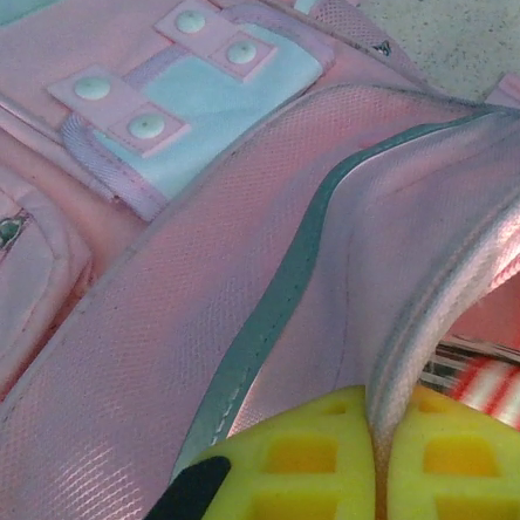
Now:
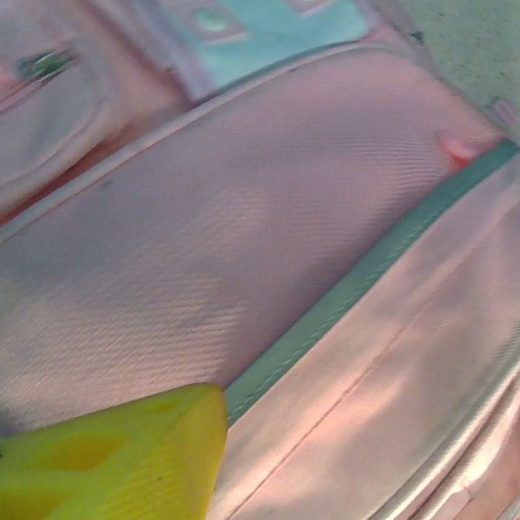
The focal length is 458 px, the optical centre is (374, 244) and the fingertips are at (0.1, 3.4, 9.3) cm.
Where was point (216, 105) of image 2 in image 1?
[160, 225]
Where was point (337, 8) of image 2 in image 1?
[282, 57]
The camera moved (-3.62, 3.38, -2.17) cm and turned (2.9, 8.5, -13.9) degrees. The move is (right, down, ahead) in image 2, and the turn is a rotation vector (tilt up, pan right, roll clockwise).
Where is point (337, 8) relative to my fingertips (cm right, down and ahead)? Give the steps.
Same point in image 1: (282, 57)
Lens distortion: small
Without the rotation = (282, 57) rotated by (-2.9, -8.5, 13.9) degrees = (258, 53)
Disparity in x = 258 - 337 = -79 px
Pixels from centre = 258 - 374 = -116 px
Depth = (focal length * move right - pixels from centre * move ahead) / disparity = (458 * (-3.62) - (-116) * (-2.17)) / (-79) = (-1657.96 - 251.72) / (-79) = -1909.68 / (-79) = 24.2 cm
Right of the camera = (x - centre x) * depth / focal length = (337 - 374) * 24.2 / 458 = -2.0 cm
Down from the camera = (y - centre y) * depth / focal length = (8 - 244) * 24.2 / 458 = -12.5 cm
From the fingertips = (right, down, depth) - fingertips = (-2.0, -12.5, 24.2) - (0.1, 3.4, 9.3) = (-2.1, -15.9, 14.9) cm
Between the fingers? no
